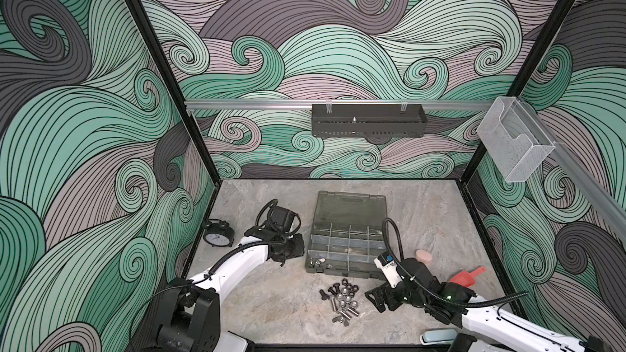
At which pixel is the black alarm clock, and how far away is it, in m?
(218, 233), 0.938 m
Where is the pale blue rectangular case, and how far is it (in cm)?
(431, 336), 76.3 cm
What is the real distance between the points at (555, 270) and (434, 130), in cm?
62.8
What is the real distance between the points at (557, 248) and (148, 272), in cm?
125.4
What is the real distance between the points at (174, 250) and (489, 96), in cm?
128.6
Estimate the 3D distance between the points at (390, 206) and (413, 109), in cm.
40.3
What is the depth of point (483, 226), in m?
1.129
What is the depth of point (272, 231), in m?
0.639
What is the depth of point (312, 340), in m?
0.796
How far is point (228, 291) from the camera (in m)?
0.501
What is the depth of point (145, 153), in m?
0.798
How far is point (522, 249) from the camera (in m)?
0.924
